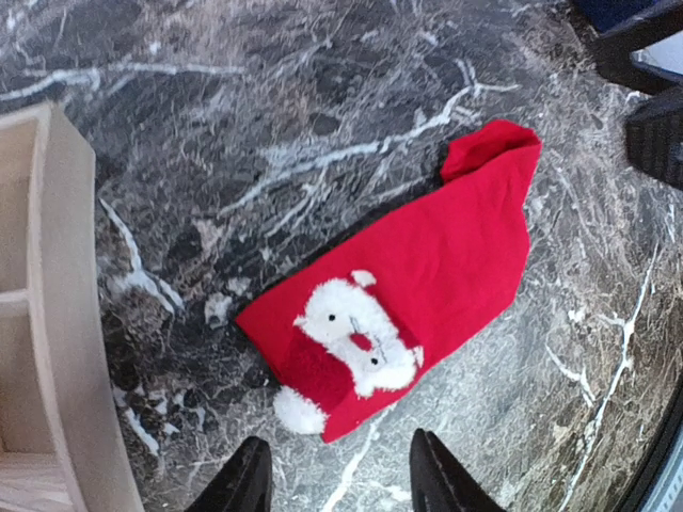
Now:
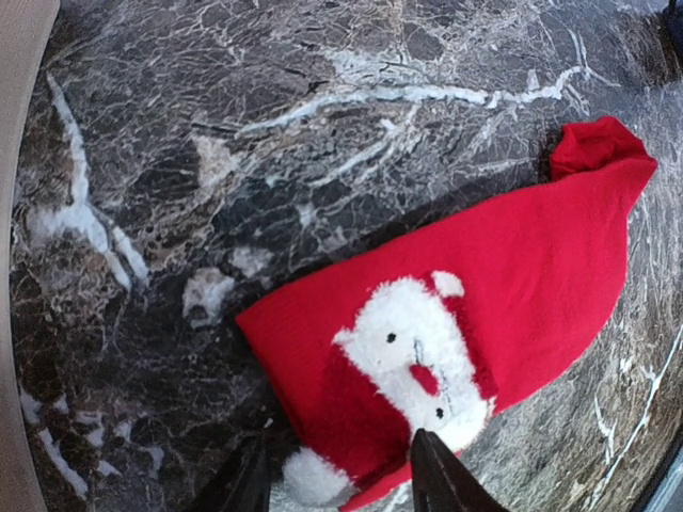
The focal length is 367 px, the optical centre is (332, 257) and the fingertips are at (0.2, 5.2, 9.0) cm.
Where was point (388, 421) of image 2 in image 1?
[338, 369]
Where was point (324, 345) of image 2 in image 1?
[288, 327]
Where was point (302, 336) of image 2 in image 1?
[274, 324]
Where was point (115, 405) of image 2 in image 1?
[173, 384]
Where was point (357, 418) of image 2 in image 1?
[317, 368]
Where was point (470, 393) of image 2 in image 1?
[397, 346]
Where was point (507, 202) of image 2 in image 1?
[398, 214]
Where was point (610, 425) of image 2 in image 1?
[578, 370]
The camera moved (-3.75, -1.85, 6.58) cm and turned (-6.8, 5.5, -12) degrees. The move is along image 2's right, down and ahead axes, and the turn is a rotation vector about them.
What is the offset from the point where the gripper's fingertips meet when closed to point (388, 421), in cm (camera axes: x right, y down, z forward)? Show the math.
Same point in image 1: (338, 369)
Lens distortion: large, but it mostly cancels out here
Corrected for the turn = (338, 369) rotated by (6.8, -5.5, 12) degrees = (285, 319)
Disparity in x = 285 - 388 = -103 px
Pixels from centre = 285 - 332 = -47 px
Depth = (focal length * move right - pixels from centre * move ahead) / disparity = (367 * (-3.75) - (-47) * 6.58) / (-103) = (-1376.25 - (-309.26)) / (-103) = -1066.99 / (-103) = 10.4 cm
Right of the camera ~ 1.7 cm
Down from the camera ~ 5.0 cm
From the fingertips = (right, down, depth) - fingertips = (1.7, 5.0, 10.4) - (0.2, 5.2, 9.0) = (1.5, -0.2, 1.4) cm
Is that point where the fingertips would close? maybe
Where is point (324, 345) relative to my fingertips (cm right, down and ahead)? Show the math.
Same point in image 1: (288, 327)
Lens distortion: small
Corrected for the turn = (288, 327) rotated by (6.8, -5.5, 12) degrees = (244, 269)
Disparity in x = 244 - 324 = -80 px
Pixels from centre = 244 - 332 = -88 px
Depth = (focal length * move right - pixels from centre * move ahead) / disparity = (367 * (-3.75) - (-88) * 6.58) / (-80) = (-1376.25 - (-579.04)) / (-80) = -797.21 / (-80) = 10.0 cm
Right of the camera = (x - centre x) * depth / focal length = (324 - 332) * 10.0 / 367 = -0.2 cm
Down from the camera = (y - centre y) * depth / focal length = (345 - 257) * 10.0 / 367 = 2.4 cm
From the fingertips = (right, down, depth) - fingertips = (-0.2, 2.4, 10.0) - (0.2, 5.2, 9.0) = (-0.4, -2.8, 1.0) cm
Is that point where the fingertips would close? no
